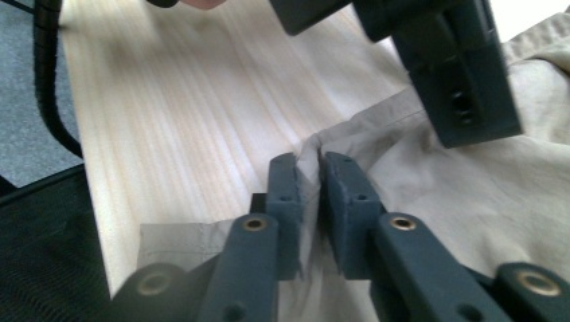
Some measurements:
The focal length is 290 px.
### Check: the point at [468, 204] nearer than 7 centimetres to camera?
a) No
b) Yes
a)

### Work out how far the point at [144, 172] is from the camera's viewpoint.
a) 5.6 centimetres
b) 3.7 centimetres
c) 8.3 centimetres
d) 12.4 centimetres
d)

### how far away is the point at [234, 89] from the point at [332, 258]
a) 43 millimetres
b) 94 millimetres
b)

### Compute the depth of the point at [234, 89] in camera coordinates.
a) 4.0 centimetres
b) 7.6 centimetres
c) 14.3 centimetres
c)

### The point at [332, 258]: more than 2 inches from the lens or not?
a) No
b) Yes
b)

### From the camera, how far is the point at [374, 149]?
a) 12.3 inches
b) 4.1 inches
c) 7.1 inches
b)

